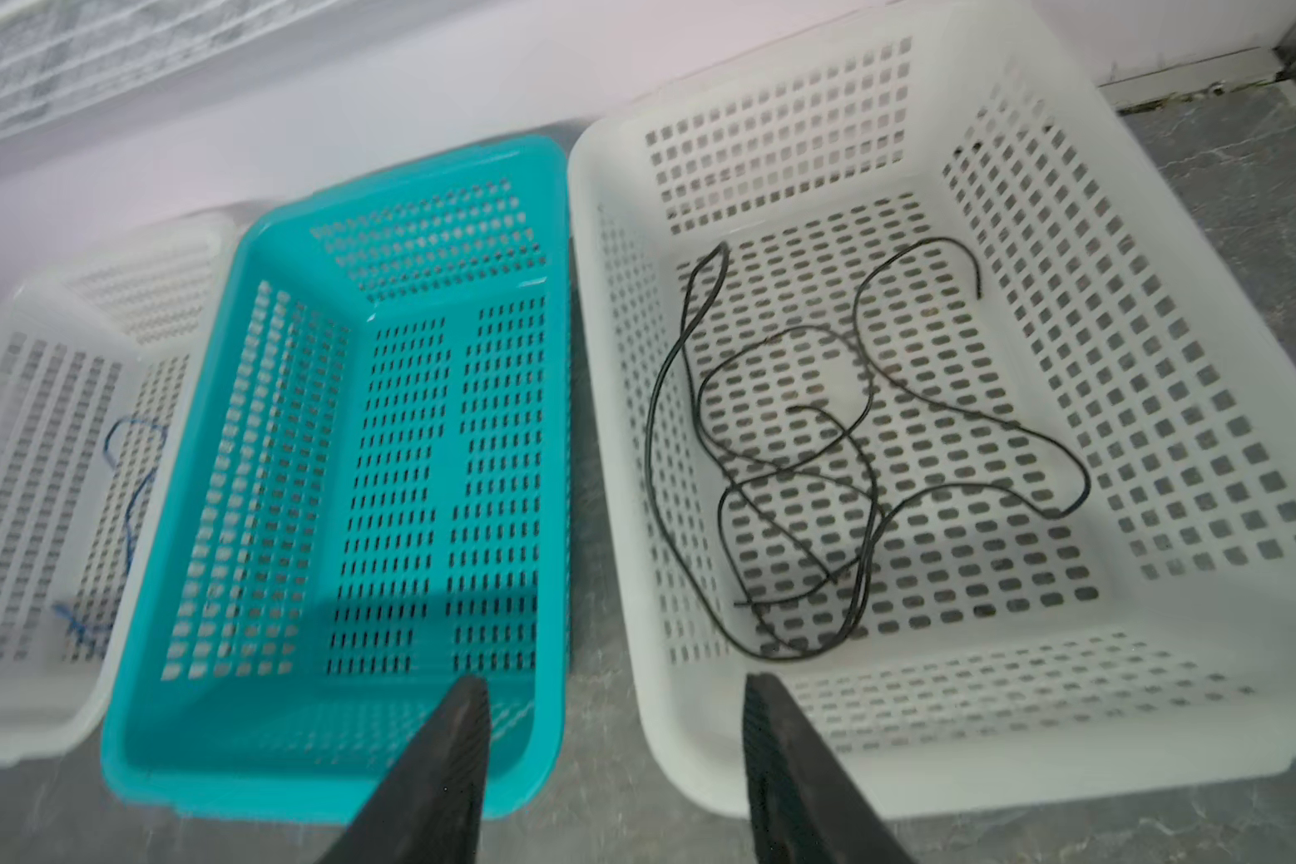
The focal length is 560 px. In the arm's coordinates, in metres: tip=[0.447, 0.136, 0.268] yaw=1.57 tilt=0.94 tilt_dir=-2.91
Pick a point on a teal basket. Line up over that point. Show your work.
Teal basket: pixel (358, 565)
Spot straight below the gripper: (744, 676)
Error right in the image ≈ -0.266 m
Error up in the image ≈ 0.068 m
Image right, in the arm's axes = (cos(yaw), sin(yaw)) = (cos(1.57), sin(1.57)) = (0.001, 1.000)
Image up, in the arm's axes = (-sin(yaw), cos(yaw)) = (-1.000, 0.001)
Move = error right × image right + error up × image up = -0.266 × (0.001, 1.000) + 0.068 × (-1.000, 0.001) = (-0.068, -0.266) m
Target = tip + move = (0.447, 0.136) + (-0.068, -0.266) = (0.379, -0.130) m
Distance to move = √((-0.068)² + (-0.266)²) = 0.275 m
Lined up to begin with (within 0.02 m)? 0.275 ≥ 0.02, so no
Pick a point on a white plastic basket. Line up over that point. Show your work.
White plastic basket: pixel (1168, 639)
Spot straight below the gripper: (744, 676)
Error right in the image ≈ 0.182 m
Error up in the image ≈ 0.014 m
Image right, in the arm's axes = (cos(yaw), sin(yaw)) = (cos(1.57), sin(1.57)) = (0.001, 1.000)
Image up, in the arm's axes = (-sin(yaw), cos(yaw)) = (-1.000, 0.001)
Move = error right × image right + error up × image up = 0.182 × (0.001, 1.000) + 0.014 × (-1.000, 0.001) = (-0.014, 0.182) m
Target = tip + move = (0.447, 0.136) + (-0.014, 0.182) = (0.433, 0.318) m
Distance to move = √((-0.014)² + 0.182²) = 0.183 m
Lined up to begin with (within 0.02 m)? 0.183 ≥ 0.02, so no
